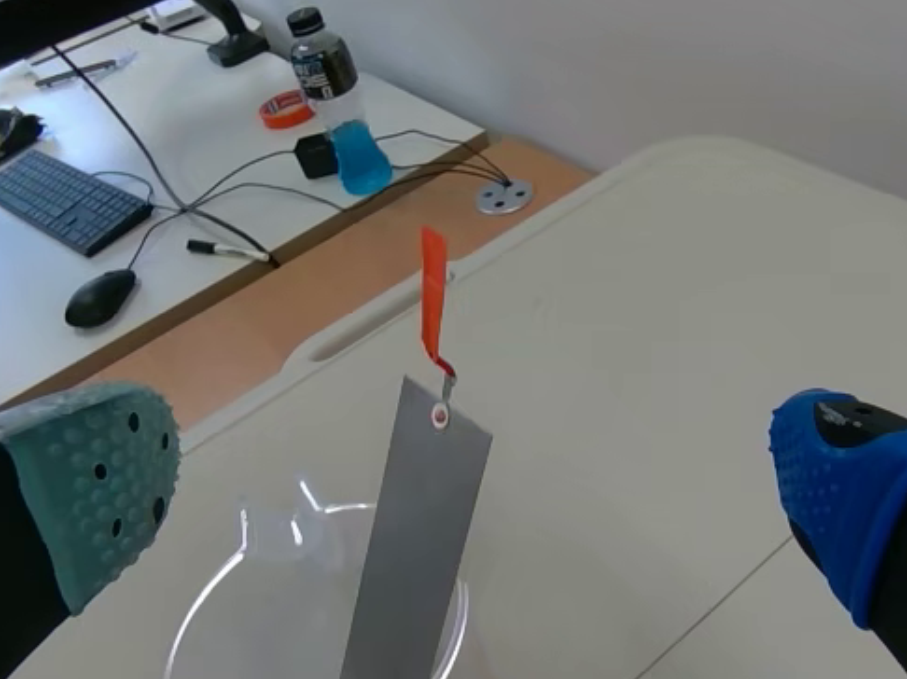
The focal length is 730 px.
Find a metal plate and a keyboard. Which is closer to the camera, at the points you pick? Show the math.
Metal plate: at (497, 198), depth ~ 91.6 cm
Keyboard: at (53, 196), depth ~ 109.5 cm
Depths: 91.6 < 109.5
Closer to the camera: metal plate
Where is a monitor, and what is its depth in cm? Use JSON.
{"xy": [2, 6], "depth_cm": 103.0}
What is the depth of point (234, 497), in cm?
37.4
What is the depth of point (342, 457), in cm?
37.9
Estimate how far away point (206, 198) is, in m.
1.027
